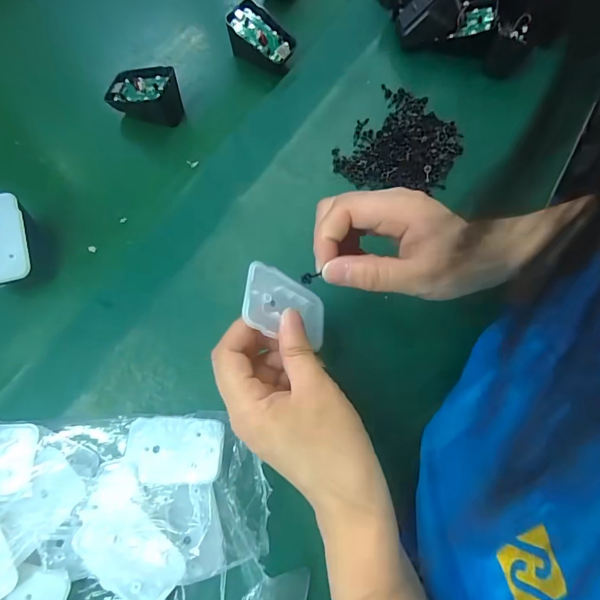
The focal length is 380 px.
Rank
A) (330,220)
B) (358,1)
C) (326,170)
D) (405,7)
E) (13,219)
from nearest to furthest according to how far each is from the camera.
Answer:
(330,220) < (13,219) < (326,170) < (405,7) < (358,1)

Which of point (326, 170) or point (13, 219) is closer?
point (13, 219)

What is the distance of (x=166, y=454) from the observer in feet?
0.872

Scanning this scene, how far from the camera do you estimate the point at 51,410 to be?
0.276m

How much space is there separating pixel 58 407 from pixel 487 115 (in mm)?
536

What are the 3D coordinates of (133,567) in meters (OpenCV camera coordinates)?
(-0.104, 0.167, 0.237)

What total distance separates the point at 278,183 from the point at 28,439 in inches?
11.03

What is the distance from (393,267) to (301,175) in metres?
0.184

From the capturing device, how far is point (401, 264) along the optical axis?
0.214 metres

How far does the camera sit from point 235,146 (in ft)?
1.204

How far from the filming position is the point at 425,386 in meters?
0.288

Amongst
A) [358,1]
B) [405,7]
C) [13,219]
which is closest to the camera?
[13,219]

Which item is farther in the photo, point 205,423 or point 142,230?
point 142,230

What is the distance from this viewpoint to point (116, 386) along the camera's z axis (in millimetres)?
288

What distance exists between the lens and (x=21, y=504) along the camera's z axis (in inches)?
9.38

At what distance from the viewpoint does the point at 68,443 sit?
264 millimetres

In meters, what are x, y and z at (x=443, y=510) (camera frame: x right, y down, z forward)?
(0.090, 0.131, 0.235)

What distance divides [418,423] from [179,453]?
0.173 meters

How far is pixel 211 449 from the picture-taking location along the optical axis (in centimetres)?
26.5

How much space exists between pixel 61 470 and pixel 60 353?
3.44 inches

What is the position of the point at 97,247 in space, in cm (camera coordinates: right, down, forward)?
(-17.9, -4.6, 33.5)

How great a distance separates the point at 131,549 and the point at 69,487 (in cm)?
5.7

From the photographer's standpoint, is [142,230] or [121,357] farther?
[142,230]
